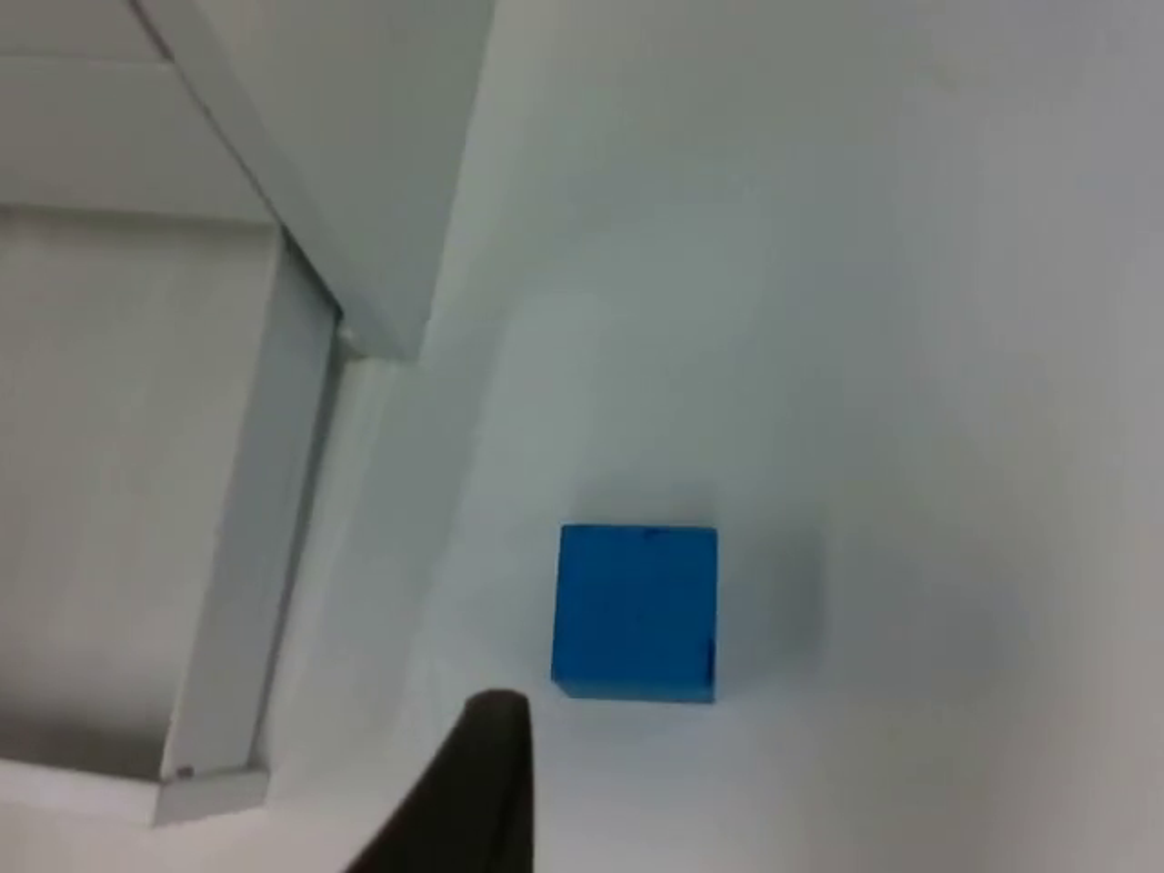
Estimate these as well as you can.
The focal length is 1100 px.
Ignore everything else; how wide is the blue block? Tell me briefly.
5.0 centimetres or so.
I'd like the distance from the camera to the blue block. Tell me briefly.
It's about 34.2 centimetres away.
